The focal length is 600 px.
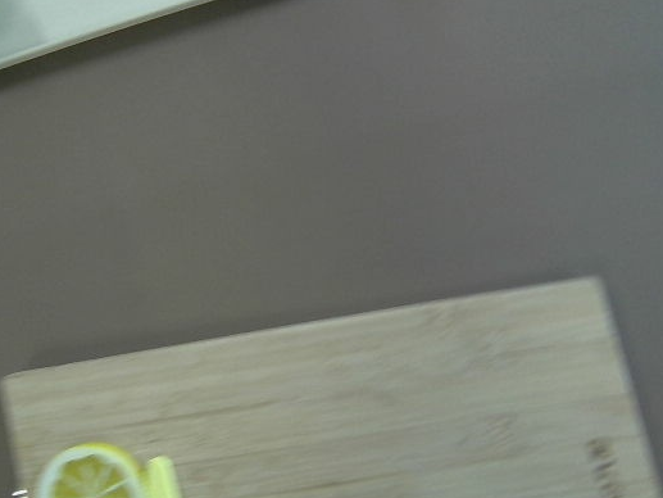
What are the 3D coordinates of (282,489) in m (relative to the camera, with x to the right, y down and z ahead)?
(-0.025, 0.123, 0.301)

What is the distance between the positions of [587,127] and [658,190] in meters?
0.052

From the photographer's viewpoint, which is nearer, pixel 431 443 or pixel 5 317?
pixel 431 443

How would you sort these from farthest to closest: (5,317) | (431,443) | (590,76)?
(590,76) > (5,317) > (431,443)

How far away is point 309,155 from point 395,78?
6.7 centimetres

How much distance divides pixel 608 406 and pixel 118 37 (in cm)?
33.9

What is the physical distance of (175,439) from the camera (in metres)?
0.304

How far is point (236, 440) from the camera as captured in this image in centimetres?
30.4

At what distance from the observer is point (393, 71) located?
0.350 meters

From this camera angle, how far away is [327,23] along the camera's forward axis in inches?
13.93

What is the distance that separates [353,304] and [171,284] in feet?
0.338

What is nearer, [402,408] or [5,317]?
[402,408]

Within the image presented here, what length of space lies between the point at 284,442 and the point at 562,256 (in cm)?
18.1

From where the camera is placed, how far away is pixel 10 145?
0.342m

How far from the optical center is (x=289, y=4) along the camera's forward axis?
355mm

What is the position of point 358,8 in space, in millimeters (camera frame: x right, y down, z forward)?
(16, -141, 355)

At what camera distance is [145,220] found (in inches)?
13.27

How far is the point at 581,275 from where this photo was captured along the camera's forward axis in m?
0.333

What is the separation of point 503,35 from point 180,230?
21.8cm

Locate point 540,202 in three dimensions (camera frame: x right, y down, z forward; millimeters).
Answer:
(116, -26, 339)

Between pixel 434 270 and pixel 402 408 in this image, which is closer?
pixel 402 408

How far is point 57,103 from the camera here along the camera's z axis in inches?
13.61

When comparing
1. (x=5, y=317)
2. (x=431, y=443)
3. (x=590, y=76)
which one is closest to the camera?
(x=431, y=443)
